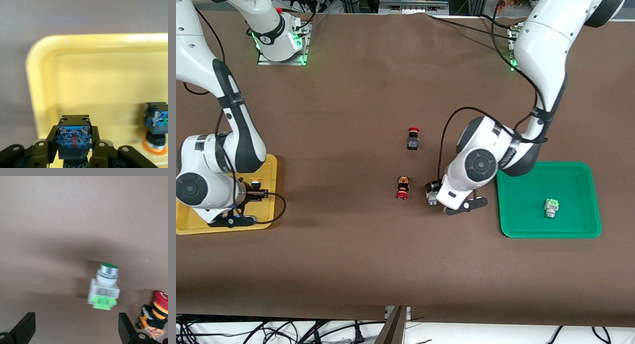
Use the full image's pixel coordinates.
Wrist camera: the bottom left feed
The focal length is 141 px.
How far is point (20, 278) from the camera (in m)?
0.212
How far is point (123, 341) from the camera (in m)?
0.128
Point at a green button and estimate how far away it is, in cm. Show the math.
Pixel: (104, 285)
Opposite edges: (101, 309), (109, 263)
Apparent span = √((109 - 101)² + (309 - 263)²) = 47 px
Real span ≈ 6.8 cm
Distance = focal length × real span / apparent span = 141 × 6.8 / 47 = 20.4 cm
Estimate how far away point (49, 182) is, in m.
0.179
